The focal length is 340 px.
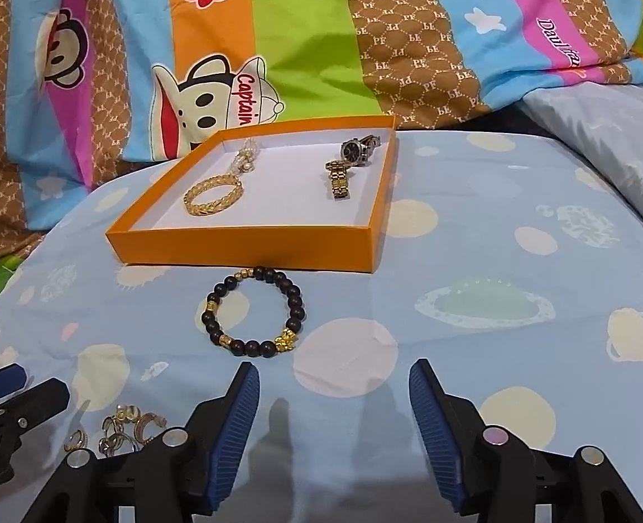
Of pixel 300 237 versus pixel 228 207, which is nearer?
pixel 300 237

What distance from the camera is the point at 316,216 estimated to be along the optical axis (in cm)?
25.4

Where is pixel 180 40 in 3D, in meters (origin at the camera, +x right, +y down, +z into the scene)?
(-0.222, -0.348, 0.428)

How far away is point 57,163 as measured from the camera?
50.2 cm

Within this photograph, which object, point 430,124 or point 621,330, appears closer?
point 621,330

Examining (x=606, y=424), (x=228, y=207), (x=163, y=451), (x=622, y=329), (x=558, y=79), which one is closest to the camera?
(x=163, y=451)

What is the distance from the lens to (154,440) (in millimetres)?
70

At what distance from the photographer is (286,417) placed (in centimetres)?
13.9

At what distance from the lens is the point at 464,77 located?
1.182 feet

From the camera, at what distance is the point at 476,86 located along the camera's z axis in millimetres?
357

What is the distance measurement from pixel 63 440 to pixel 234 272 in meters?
0.156

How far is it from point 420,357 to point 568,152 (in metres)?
0.299

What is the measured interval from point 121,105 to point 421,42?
50.5 centimetres

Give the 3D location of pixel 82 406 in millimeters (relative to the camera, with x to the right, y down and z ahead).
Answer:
(-144, 83, 157)

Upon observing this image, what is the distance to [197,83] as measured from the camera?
17.56 inches

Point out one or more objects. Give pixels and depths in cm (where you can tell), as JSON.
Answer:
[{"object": "striped cartoon-monkey blanket", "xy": [277, 21], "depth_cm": 42.5}, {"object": "black beaded bracelet", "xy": [249, 346]}, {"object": "watch", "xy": [353, 151], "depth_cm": 30.5}, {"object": "gold chain bracelet", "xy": [198, 205]}, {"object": "orange tray", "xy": [243, 247], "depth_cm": 20.8}]

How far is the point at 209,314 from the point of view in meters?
0.186

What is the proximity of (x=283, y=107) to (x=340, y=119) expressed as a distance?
16.6 centimetres
